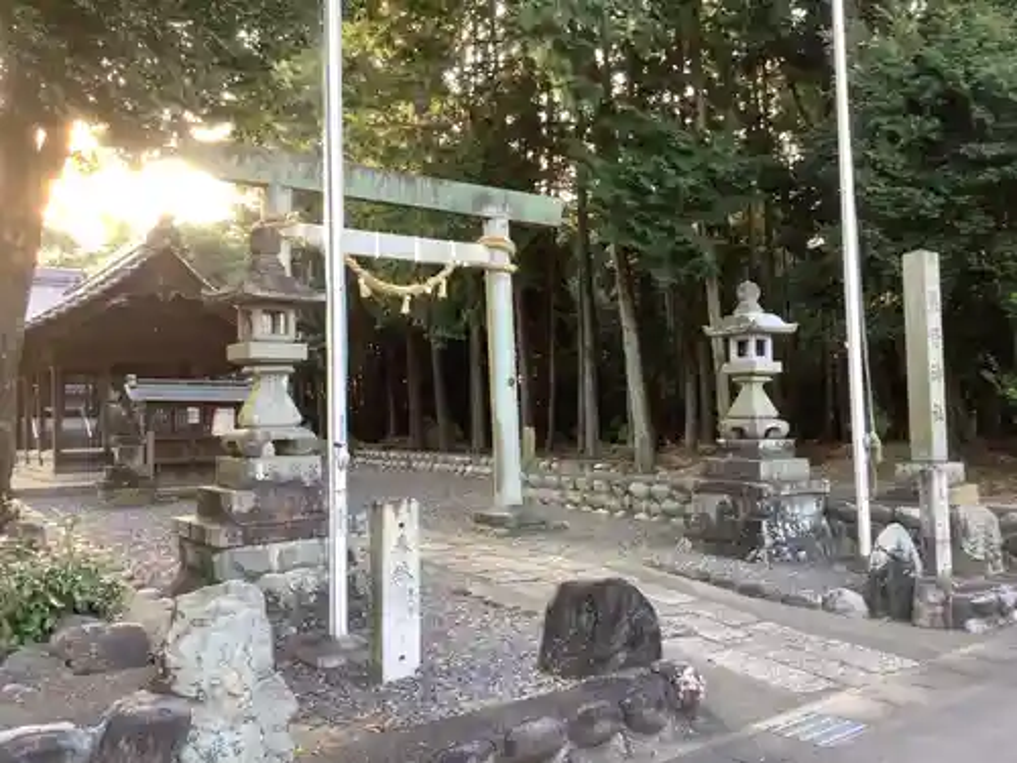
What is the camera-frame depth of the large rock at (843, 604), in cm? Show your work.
Opposite edges: (822, 597), (868, 608)
Physical size across the line of sight ~ 33.9 cm
Apparent size = sqrt((868 - 822)**2 + (608 - 597)**2) = 47 px
Focal length ~ 900 px
Depth = focal length * physical size / apparent size = 900 * 33.9 / 47 = 649.1 cm
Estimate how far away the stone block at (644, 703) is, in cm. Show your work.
Opposite edges: (644, 678), (644, 735)
Physical size across the line of sight ~ 26.0 cm
Apparent size = 735 - 678 = 57 px
Depth = focal length * physical size / apparent size = 900 * 26.0 / 57 = 410.5 cm
